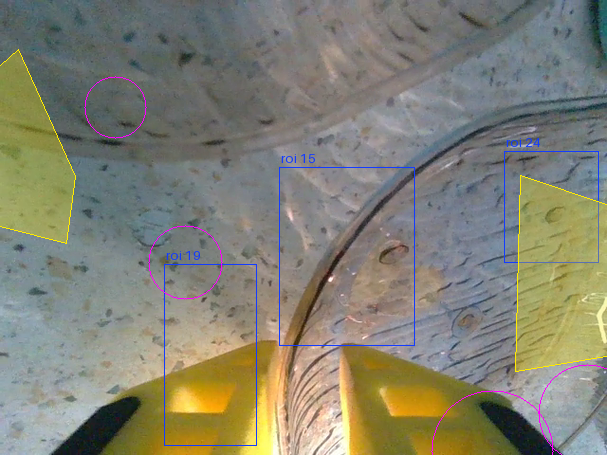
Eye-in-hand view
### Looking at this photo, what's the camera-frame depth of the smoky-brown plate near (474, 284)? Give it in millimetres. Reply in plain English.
Measured from the camera, the smoky-brown plate near (474, 284) is 118 millimeters away.

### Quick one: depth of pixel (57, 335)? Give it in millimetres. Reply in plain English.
The estimated depth of pixel (57, 335) from the camera is 74 millimeters.

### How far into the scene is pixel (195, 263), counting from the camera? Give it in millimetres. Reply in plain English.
The camera is separated from pixel (195, 263) by 79 millimeters.

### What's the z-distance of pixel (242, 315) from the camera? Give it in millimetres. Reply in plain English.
Seen from the camera, pixel (242, 315) lies at a depth of 88 millimeters.

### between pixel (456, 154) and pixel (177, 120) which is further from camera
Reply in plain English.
Of pixel (456, 154) and pixel (177, 120), the more remote from the camera is pixel (456, 154).

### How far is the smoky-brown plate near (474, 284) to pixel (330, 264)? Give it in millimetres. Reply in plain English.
The vector from the smoky-brown plate near (474, 284) to pixel (330, 264) has a length of 55 millimeters.

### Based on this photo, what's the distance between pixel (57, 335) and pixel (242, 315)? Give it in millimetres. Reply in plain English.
Pixel (57, 335) and pixel (242, 315) sit about 38 millimeters from each other.

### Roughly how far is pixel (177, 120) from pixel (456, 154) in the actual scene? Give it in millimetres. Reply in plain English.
A straight line from pixel (177, 120) to pixel (456, 154) would be 68 millimeters long.

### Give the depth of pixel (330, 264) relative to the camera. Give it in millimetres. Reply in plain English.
In this image, the depth of pixel (330, 264) is roughly 93 millimeters.

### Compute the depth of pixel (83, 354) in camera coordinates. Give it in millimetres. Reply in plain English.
Looking through the camera, pixel (83, 354) is about 77 millimeters away.

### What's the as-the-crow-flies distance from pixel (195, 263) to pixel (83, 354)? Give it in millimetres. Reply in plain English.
A straight line from pixel (195, 263) to pixel (83, 354) would be 30 millimeters long.

